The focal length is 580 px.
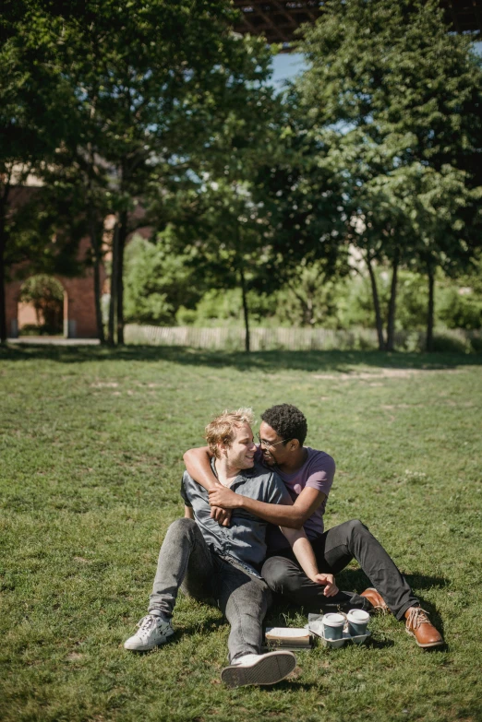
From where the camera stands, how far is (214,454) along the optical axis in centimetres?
423

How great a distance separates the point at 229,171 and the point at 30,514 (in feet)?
45.7

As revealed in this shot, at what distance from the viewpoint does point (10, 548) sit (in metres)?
4.77

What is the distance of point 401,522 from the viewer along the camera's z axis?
232 inches

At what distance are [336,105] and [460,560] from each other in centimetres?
2160

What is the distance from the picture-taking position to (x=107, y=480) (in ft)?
21.8

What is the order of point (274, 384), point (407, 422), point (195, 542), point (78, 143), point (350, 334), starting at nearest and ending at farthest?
point (195, 542)
point (407, 422)
point (274, 384)
point (78, 143)
point (350, 334)

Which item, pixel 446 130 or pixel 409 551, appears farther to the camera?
pixel 446 130

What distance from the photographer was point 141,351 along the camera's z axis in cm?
1823

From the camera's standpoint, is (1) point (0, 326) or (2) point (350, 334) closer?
(1) point (0, 326)

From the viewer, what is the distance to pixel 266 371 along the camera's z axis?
15203 mm

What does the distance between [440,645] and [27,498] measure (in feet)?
13.4

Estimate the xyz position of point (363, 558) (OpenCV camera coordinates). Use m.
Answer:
(0.84, 1.35, 3.96)

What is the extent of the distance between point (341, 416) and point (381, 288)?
26.4m

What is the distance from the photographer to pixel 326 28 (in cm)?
2284

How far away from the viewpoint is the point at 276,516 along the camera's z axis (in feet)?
12.8

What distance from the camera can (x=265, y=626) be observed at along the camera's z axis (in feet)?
12.7

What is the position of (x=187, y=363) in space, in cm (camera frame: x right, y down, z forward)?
(-144, 8, 1570)

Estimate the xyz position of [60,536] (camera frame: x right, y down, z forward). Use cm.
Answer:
(-158, 153, 507)

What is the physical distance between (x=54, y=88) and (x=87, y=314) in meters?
27.9

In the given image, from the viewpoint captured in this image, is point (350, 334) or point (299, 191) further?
point (350, 334)

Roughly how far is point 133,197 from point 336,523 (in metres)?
14.9

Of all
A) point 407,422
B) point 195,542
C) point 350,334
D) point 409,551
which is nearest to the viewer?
point 195,542
